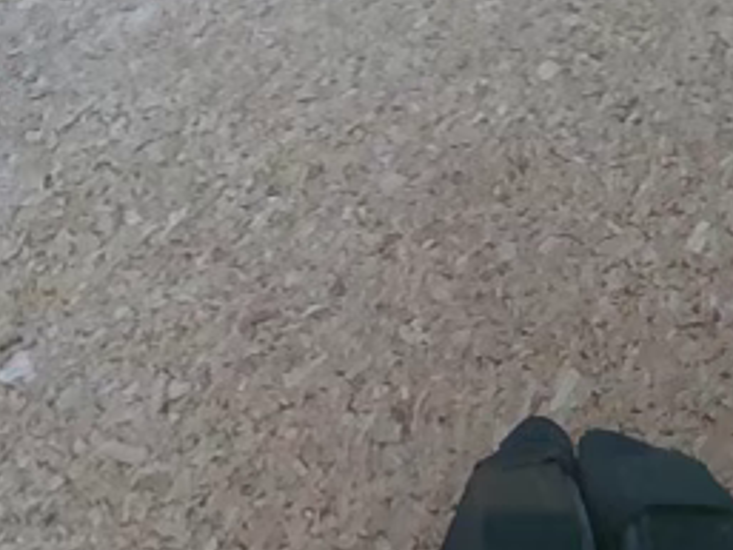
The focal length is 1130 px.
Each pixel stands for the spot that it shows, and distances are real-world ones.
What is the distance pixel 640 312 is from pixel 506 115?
0.037 meters

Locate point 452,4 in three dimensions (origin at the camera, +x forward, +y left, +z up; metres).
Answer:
(0.160, -0.012, 0.038)

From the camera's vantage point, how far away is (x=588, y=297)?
119 millimetres

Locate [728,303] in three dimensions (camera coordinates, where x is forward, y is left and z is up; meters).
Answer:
(0.114, -0.038, -0.003)

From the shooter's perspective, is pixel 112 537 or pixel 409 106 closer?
pixel 112 537

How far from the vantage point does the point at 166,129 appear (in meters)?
0.153

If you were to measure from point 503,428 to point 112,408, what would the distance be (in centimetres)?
4.2

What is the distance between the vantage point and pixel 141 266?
136 millimetres

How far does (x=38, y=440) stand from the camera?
12.1cm

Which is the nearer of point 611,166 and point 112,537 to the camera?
point 112,537

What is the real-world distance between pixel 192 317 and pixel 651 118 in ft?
0.196

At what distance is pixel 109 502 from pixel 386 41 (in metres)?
0.076

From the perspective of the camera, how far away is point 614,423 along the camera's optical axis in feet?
0.351

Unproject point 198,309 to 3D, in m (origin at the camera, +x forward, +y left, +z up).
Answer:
(0.129, 0.019, -0.004)

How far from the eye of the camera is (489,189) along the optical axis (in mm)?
133

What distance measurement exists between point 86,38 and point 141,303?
0.057 metres

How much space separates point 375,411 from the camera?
11.4 centimetres

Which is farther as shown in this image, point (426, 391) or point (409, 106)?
point (409, 106)

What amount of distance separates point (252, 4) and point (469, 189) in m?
0.055

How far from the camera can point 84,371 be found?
126mm

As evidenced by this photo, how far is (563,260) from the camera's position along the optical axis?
0.404ft
